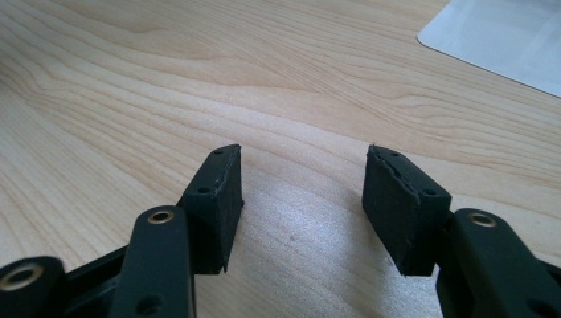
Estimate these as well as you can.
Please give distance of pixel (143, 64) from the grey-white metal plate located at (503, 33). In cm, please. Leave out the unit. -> 22
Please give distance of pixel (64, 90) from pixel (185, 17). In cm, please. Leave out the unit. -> 9
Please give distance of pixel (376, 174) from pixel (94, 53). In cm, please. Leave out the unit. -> 17
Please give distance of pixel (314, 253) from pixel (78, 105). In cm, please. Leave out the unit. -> 13
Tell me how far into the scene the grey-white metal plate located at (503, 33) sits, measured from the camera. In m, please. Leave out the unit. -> 0.18
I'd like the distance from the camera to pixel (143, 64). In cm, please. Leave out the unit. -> 16
